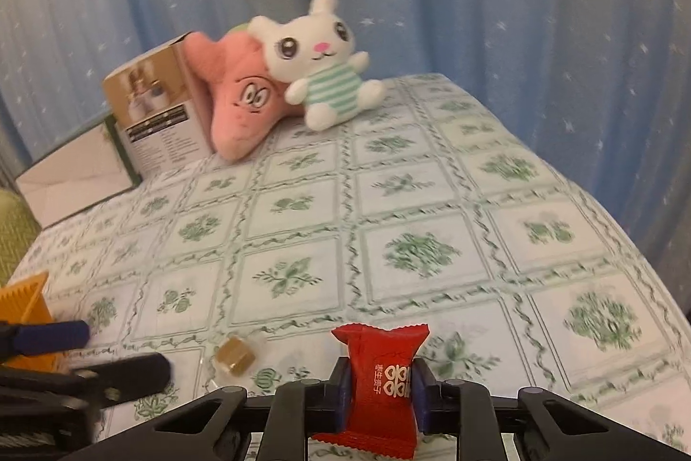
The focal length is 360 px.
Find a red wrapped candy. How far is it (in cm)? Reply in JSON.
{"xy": [384, 383], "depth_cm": 13.4}
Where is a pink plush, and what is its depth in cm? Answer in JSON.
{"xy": [238, 104], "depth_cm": 40.4}
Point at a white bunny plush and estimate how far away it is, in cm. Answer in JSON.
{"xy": [319, 70], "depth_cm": 38.0}
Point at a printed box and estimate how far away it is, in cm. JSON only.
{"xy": [157, 113], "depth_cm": 39.4}
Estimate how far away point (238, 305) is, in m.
0.249
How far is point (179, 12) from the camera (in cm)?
50.4
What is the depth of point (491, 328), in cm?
20.7
